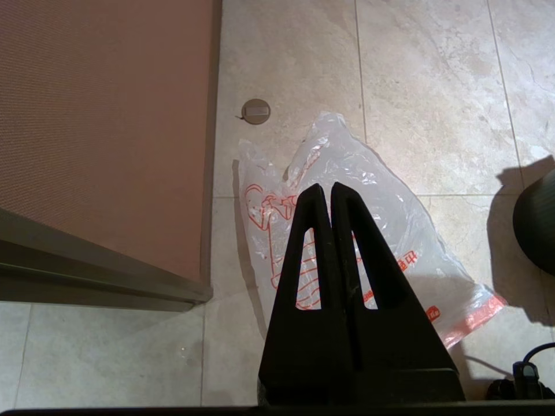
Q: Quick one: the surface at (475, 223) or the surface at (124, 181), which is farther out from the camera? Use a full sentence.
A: Comparing the surface at (475, 223) and the surface at (124, 181), the more distant object is the surface at (475, 223).
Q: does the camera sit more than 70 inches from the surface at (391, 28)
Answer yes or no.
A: no
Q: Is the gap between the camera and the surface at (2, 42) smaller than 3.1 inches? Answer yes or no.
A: no
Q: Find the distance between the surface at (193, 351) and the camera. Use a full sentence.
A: The camera depth at the surface at (193, 351) is 26.0 inches.
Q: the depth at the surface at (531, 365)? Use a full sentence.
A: The camera is separated from the surface at (531, 365) by 17.0 inches.
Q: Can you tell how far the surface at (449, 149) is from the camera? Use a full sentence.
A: The surface at (449, 149) appears at a camera distance of 29.2 inches.
